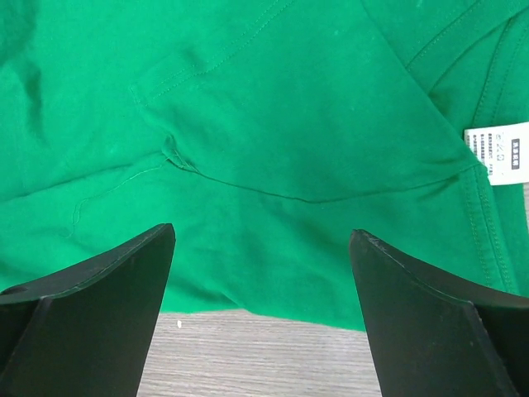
- find the forward offset of the bright green cloth t-shirt at [270, 127] from the fingertips along the gripper's axis
(Unit: cm) Digits only.
= 10
- How far in front of the tool tip does the white label at [500, 148] sit along the gripper's pointing direction, ignoring sideways offset in cm? Digits only.
= 5
- What lateral offset do the fingertips have to make up to be aligned with the white label at [500, 148] in cm?
= right: 13
